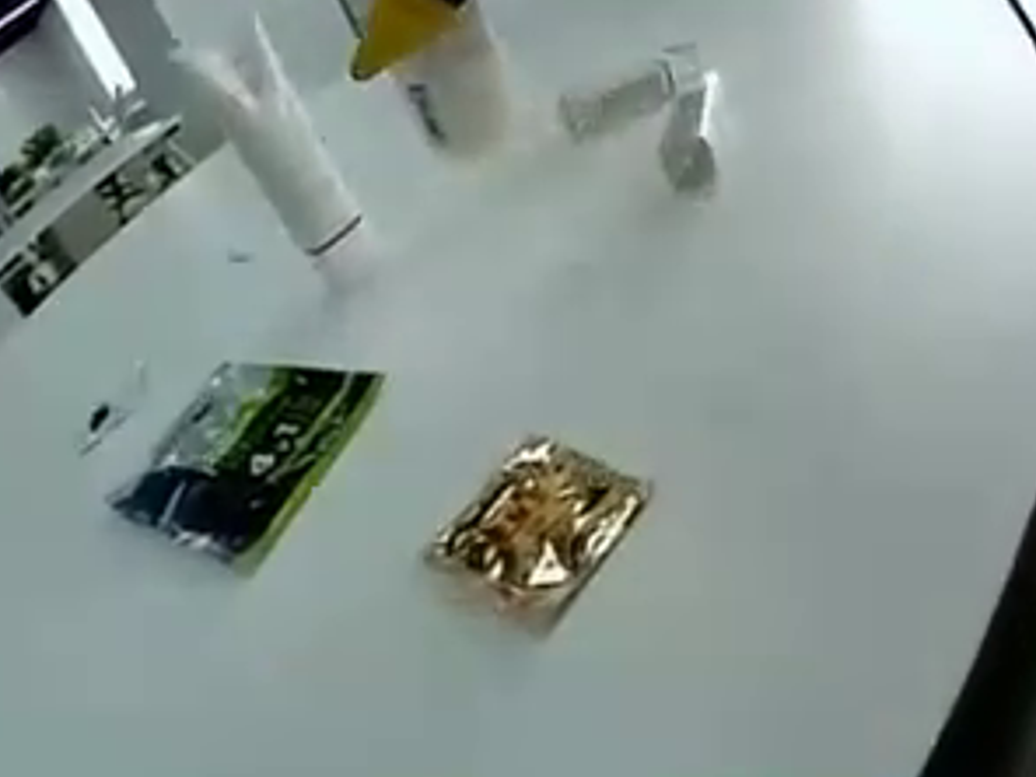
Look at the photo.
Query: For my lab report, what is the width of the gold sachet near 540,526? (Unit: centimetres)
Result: 5.9
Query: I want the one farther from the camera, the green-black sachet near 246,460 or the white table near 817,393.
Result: green-black sachet
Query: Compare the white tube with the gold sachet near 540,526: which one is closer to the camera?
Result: gold sachet
